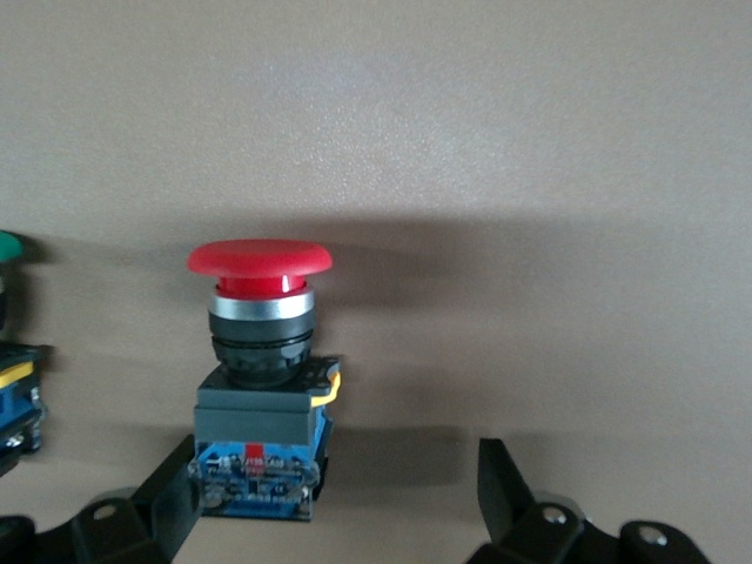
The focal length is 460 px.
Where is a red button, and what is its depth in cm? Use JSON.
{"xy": [254, 269], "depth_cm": 11.3}
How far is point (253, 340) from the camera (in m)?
0.121
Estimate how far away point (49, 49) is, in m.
0.137
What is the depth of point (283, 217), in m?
0.143
